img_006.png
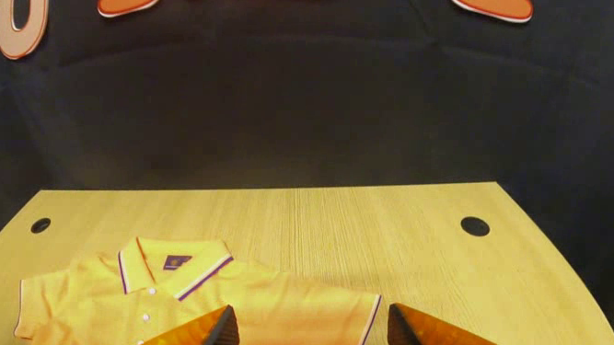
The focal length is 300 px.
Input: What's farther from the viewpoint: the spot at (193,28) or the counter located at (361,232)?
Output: I'd go with the counter located at (361,232).
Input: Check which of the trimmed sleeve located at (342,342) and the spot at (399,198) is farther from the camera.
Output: I'd go with the spot at (399,198).
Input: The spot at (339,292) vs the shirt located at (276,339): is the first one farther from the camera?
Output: yes
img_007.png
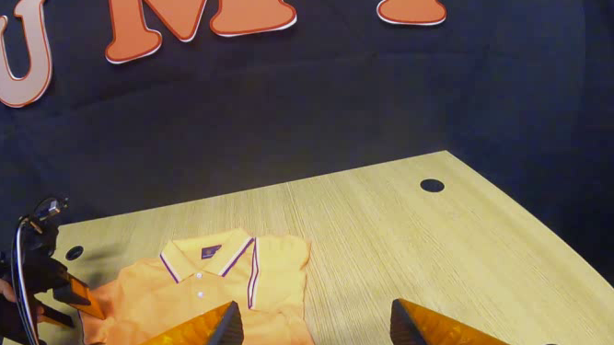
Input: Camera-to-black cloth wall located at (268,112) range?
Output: 0.562 m, roughly.
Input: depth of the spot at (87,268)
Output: The spot at (87,268) sits about 0.444 m away.
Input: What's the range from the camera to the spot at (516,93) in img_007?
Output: It's 0.604 m away.
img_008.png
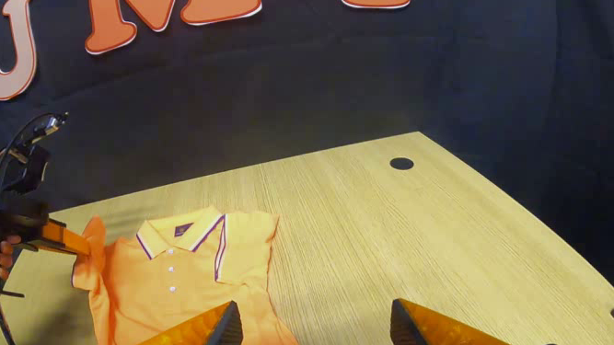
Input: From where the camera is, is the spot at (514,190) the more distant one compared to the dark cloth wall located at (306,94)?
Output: yes
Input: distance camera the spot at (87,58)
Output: Looks like 0.417 m.
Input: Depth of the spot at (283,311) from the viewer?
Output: Depth: 0.327 m.
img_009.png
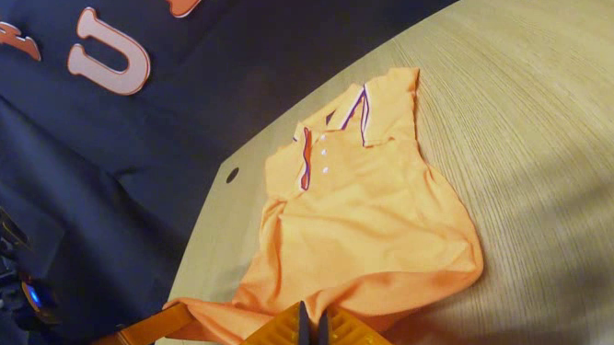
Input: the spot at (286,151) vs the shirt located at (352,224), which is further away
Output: The spot at (286,151), by depth.
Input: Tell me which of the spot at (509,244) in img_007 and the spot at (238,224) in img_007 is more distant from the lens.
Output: That's the spot at (238,224) in img_007.
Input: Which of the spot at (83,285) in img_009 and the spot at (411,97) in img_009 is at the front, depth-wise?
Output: Pretty sure it's the spot at (411,97) in img_009.
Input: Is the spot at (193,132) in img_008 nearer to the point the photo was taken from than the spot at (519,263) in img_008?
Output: no
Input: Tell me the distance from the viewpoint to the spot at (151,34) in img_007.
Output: It's roughly 0.408 m from the lens.
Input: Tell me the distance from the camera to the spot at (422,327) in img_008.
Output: About 0.105 m from the camera.
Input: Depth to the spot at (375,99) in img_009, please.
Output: Roughly 0.431 m.
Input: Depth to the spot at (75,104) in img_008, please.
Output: 0.466 m.
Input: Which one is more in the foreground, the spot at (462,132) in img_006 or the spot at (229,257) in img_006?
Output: That would be the spot at (229,257) in img_006.
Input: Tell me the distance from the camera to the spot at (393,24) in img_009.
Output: Its depth is about 0.562 m.
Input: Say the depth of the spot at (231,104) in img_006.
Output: Depth: 0.429 m.
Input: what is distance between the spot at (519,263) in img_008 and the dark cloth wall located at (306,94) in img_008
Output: Estimated: 0.534 m.
